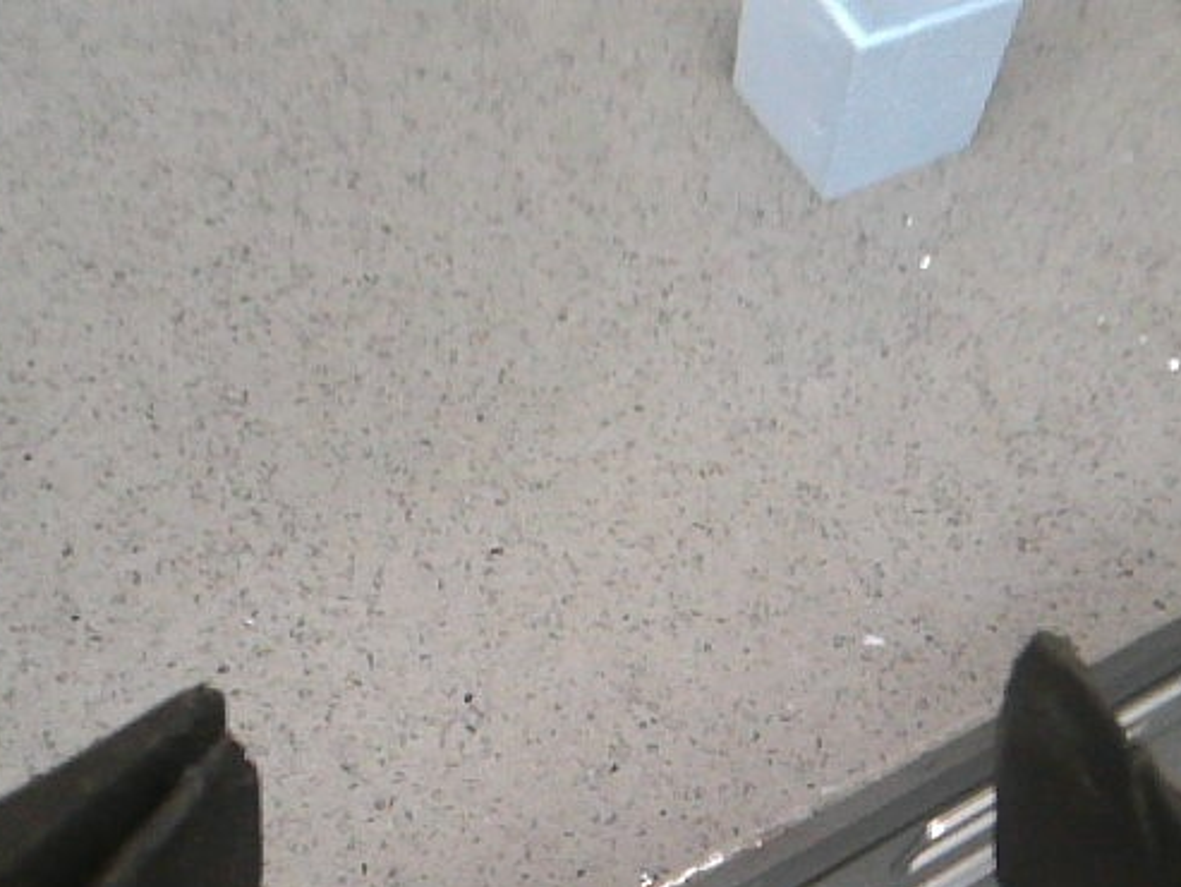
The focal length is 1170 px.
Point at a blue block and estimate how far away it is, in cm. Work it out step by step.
Location: (870, 89)
Opposite edges: (746, 99), (985, 99)
Apparent span = 985 - 746 = 239 px
Physical span ≈ 7.8 cm
Depth = focal length * physical span / apparent span = 1170 * 7.8 / 239 = 38.2 cm
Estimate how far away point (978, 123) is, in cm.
40.9
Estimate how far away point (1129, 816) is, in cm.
8.7
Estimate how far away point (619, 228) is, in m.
0.37
